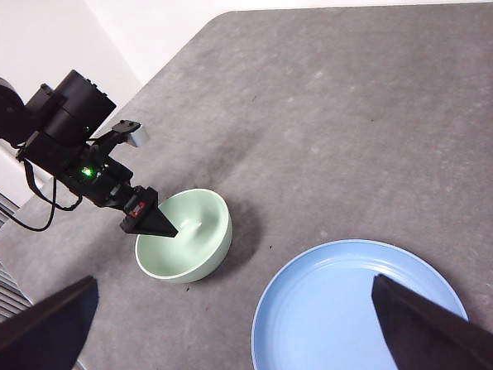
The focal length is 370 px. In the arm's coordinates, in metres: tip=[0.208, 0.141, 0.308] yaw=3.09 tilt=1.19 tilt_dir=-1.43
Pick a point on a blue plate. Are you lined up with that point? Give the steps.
Blue plate: pixel (319, 345)
Where the gripper would land if lowered vertically: below the image
Offset right in the image: about -0.031 m
Offset up in the image: about 0.094 m
Image right, in the arm's axes = (cos(yaw), sin(yaw)) = (cos(3.09), sin(3.09)) = (-0.999, 0.052)
Image up, in the arm's axes = (-sin(yaw), cos(yaw)) = (-0.052, -0.999)
Move = offset right * image right + offset up * image up = -0.031 * (-0.999, 0.052) + 0.094 * (-0.052, -0.999) = (0.026, -0.096) m
New position = tip + move = (0.208, 0.141) + (0.026, -0.096) = (0.234, 0.045) m
Length of the move = sqrt(0.026^2 + (-0.096)^2) = 0.099 m
Lined up (within 0.02 m)? 0.099 >= 0.02, so no
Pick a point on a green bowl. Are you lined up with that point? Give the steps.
Green bowl: pixel (183, 258)
Where the gripper would land if lowered vertically: below the image
Offset right in the image: about -0.200 m
Offset up in the image: about 0.239 m
Image right, in the arm's axes = (cos(yaw), sin(yaw)) = (cos(3.09), sin(3.09)) = (-0.999, 0.052)
Image up, in the arm's axes = (-sin(yaw), cos(yaw)) = (-0.052, -0.999)
Move = offset right * image right + offset up * image up = -0.200 * (-0.999, 0.052) + 0.239 * (-0.052, -0.999) = (0.187, -0.249) m
New position = tip + move = (0.208, 0.141) + (0.187, -0.249) = (0.395, -0.108) m
Length of the move = sqrt(0.187^2 + (-0.249)^2) = 0.311 m
Lined up (within 0.02 m)? 0.311 >= 0.02, so no
